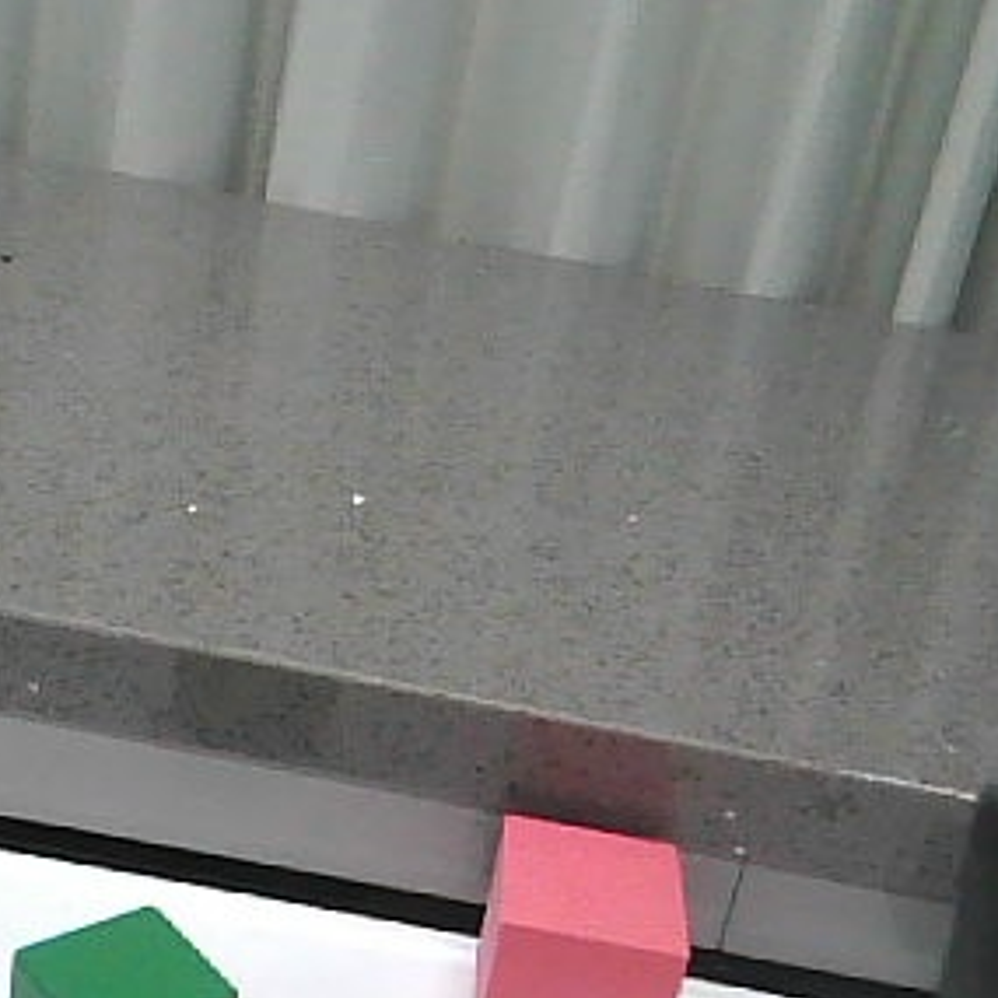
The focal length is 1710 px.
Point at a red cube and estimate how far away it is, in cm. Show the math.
Pixel: (586, 940)
Endpoints: (481, 942), (681, 978)
Apparent span = √((681 − 481)² + (978 − 942)²) = 203 px
Actual span ≈ 6.2 cm
Depth = focal length × actual span ÷ apparent span = 1710 × 6.2 ÷ 203 = 52.2 cm
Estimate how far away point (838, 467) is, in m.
0.86
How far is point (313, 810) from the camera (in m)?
0.61
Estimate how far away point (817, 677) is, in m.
0.65
